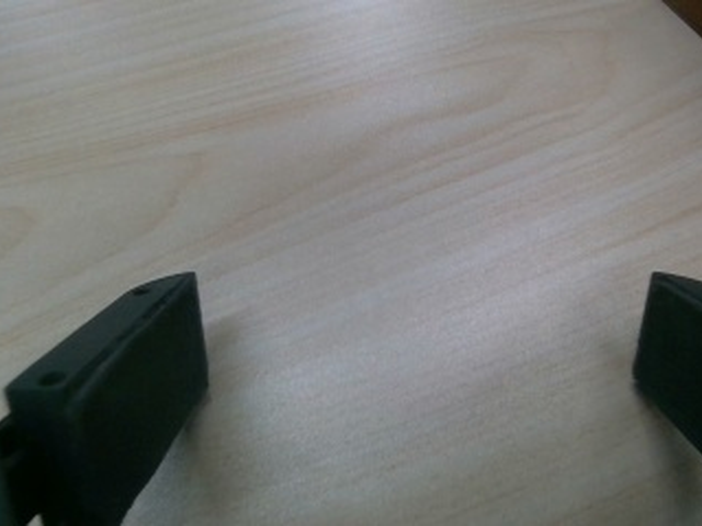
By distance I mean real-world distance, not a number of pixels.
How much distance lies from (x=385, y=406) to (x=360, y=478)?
0.049 feet

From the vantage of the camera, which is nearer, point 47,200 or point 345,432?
point 345,432

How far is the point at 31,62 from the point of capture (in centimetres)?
14.8

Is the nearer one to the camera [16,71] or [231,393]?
[231,393]

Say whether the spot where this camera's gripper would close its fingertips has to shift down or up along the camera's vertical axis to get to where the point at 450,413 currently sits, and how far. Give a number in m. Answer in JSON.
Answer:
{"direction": "down", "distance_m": 0.024}

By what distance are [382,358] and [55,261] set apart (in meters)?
0.082

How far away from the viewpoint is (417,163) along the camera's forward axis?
0.419ft

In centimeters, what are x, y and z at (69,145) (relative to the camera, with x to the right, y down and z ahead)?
(-7.7, -3.2, 13.3)

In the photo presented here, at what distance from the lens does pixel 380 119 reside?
135mm

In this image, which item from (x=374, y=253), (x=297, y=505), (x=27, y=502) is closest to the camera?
(x=27, y=502)

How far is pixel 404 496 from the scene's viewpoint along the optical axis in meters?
0.092

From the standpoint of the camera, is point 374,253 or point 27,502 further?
point 374,253

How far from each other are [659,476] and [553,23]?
0.134 metres

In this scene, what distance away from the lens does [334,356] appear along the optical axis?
10.5 cm

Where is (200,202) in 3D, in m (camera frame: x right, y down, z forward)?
(-0.038, -0.015, 0.124)

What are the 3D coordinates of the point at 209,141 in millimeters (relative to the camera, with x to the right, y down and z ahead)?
(-39, -34, 133)

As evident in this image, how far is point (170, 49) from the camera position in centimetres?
14.9

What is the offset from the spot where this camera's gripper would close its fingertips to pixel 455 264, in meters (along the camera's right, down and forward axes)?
(0.011, -0.007, 0.001)

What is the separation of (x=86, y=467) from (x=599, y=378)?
0.314 ft

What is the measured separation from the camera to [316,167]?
128mm

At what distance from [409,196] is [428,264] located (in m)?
0.020

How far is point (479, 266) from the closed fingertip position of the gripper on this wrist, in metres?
0.018

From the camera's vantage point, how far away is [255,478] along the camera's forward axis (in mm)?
95

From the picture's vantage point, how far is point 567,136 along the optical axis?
0.130 metres

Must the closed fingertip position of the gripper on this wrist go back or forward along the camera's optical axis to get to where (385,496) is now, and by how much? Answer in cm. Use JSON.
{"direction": "back", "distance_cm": 2.1}

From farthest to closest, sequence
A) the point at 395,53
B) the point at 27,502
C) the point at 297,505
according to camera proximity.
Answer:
1. the point at 395,53
2. the point at 297,505
3. the point at 27,502

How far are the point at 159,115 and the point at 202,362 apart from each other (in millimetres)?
82
